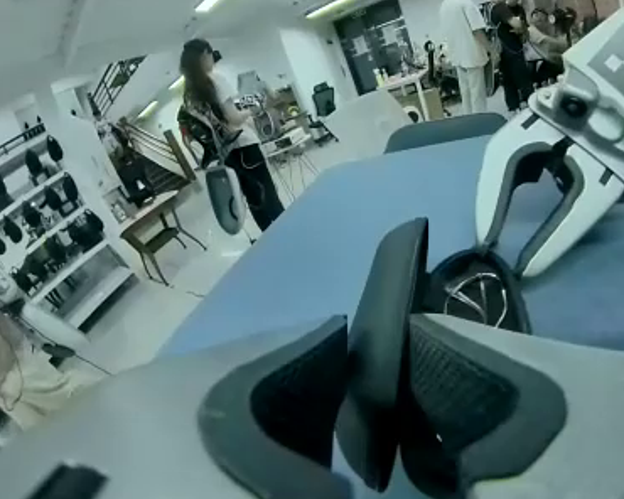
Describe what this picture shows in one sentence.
A tilted wrist-camera view shows dark gripper fingers holding a dark, elongated object over a blue tabletop, with another white gripper to the right and people standing in a bright workshop behind.
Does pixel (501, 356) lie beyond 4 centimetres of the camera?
yes
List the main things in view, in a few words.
Blue table, gripper fingers, dark case, people, shelves, stairs, chair
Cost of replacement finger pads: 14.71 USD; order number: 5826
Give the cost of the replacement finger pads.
The replacement finger pads cost 14.71 USD.
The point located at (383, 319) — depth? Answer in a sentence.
Its depth is about 11.2 centimetres.
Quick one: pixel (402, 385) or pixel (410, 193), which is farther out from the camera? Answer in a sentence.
Pixel (410, 193) is farther.
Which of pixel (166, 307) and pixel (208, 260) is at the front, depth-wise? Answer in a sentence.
Pixel (166, 307) is closer.
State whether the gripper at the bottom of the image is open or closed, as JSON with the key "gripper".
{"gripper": "closed"}
